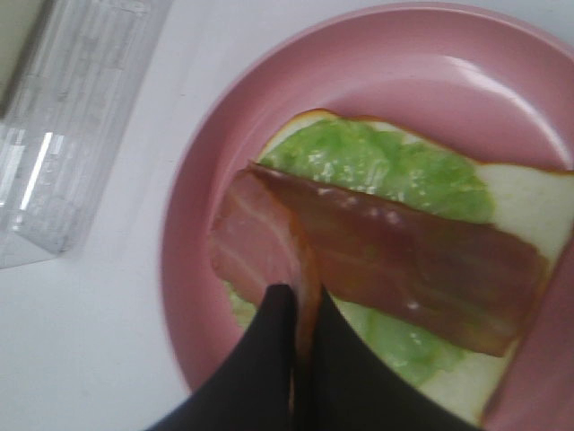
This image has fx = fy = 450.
The distance between the camera and point (189, 317) comes out to 22.2 cm.
Of the two, point (30, 220) and point (158, 262), the one nearest the camera is point (158, 262).
The photo places point (306, 136) at a depth of 19.7 cm.
